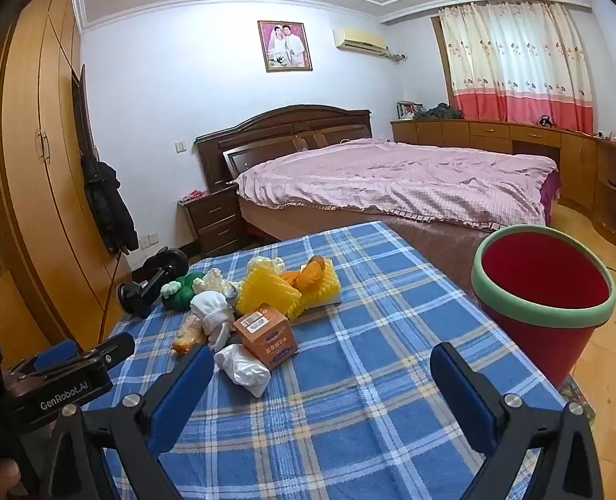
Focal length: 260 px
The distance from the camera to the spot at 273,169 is 197 centimeters.
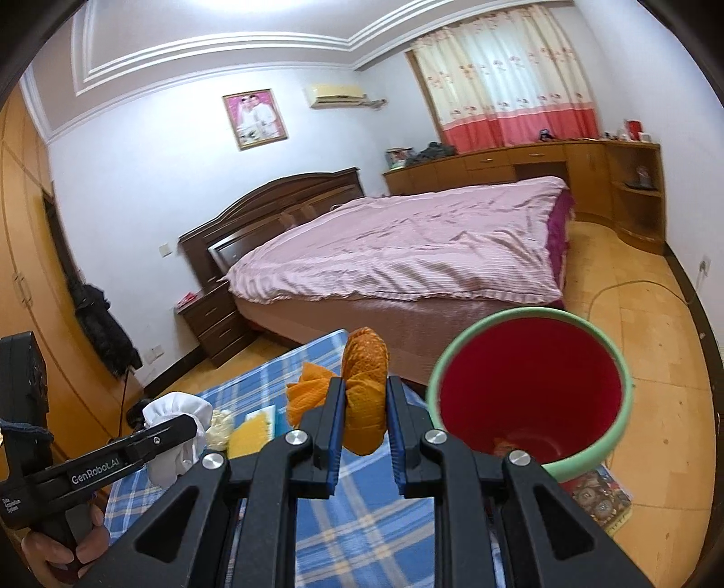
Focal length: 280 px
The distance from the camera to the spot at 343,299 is 98 centimeters.
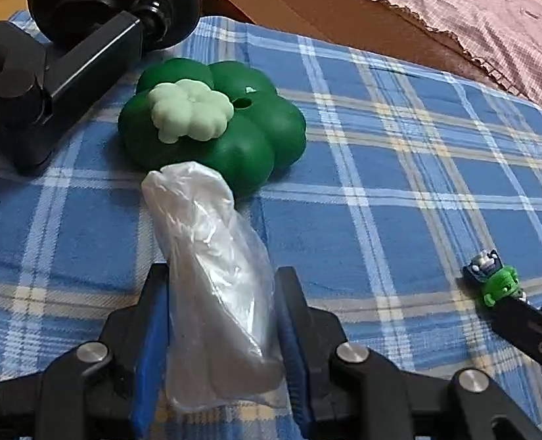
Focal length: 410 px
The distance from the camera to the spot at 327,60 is 30 centimeters.
